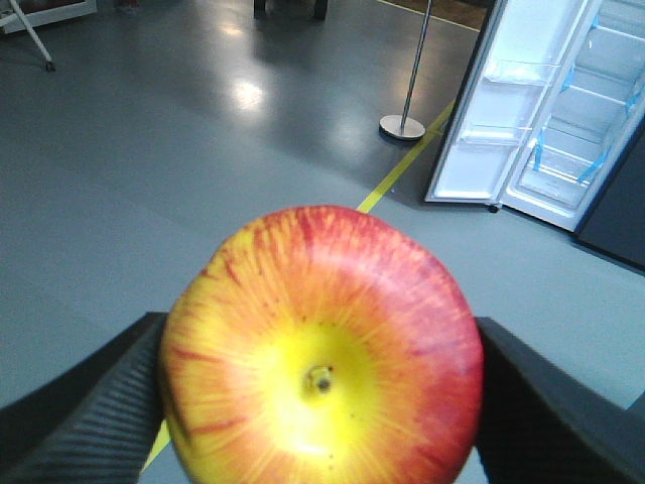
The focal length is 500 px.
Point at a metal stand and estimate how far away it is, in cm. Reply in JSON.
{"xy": [404, 128], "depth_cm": 289.0}
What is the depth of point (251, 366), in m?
0.10
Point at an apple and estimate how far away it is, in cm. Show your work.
Position in the image: (320, 353)
Opposite edges: (161, 344), (481, 344)
Apparent size = 481 - 161 = 320 px
True size ≈ 6.7 cm
Distance = focal length × true size / apparent size = 500 × 6.7 / 320 = 10.5 cm
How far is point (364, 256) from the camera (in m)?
0.11
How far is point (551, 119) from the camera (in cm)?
251.9
